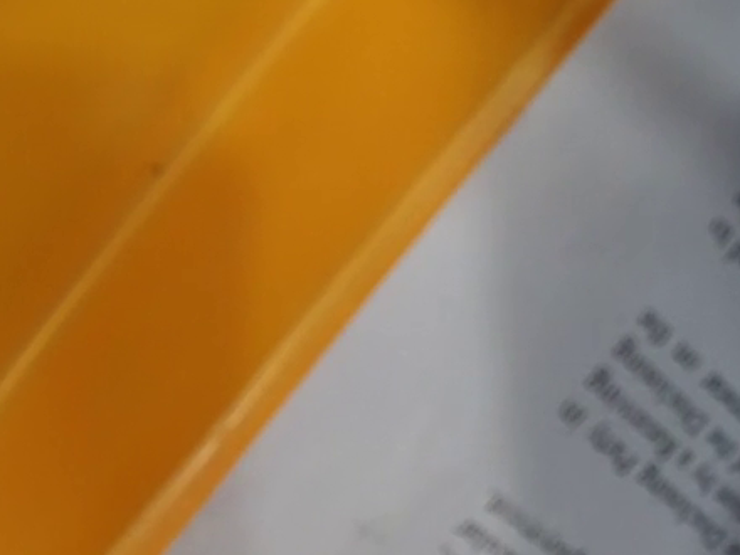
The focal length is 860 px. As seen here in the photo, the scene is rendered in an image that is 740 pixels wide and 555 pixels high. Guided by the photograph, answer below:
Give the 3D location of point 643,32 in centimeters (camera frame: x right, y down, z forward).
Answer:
(2.8, -2.5, 8.6)

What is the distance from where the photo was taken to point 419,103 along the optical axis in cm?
8.5

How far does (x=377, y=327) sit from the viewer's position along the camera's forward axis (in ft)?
0.285

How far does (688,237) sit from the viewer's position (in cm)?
9.0

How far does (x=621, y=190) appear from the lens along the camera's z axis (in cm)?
8.8

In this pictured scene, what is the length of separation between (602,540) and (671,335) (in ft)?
0.081

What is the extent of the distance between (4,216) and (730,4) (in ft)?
0.253

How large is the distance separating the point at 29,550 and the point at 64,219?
0.036 meters

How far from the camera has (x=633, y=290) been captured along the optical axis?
90 mm

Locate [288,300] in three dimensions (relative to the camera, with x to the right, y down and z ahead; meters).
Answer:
(-0.008, 0.002, 0.085)

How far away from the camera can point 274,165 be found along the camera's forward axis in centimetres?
8.3

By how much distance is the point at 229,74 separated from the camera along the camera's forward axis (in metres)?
0.080

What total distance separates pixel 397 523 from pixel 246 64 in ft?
0.163

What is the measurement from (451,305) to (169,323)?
0.029 meters

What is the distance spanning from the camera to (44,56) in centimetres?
7.5

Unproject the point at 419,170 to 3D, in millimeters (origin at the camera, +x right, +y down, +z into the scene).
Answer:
(5, -11, 86)

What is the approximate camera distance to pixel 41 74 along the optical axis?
76 mm

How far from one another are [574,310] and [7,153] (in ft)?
0.193
